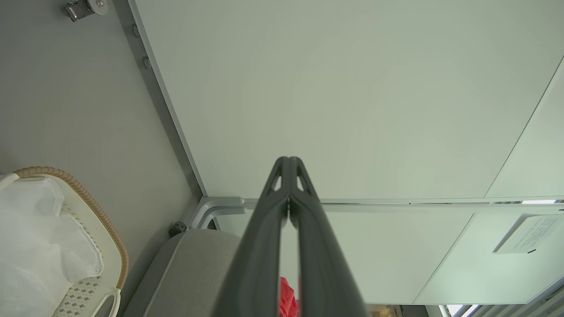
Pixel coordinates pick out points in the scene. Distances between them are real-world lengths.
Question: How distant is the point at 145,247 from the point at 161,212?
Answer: 120 mm

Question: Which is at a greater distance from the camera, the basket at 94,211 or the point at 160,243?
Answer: The point at 160,243

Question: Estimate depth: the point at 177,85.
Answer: 653 mm

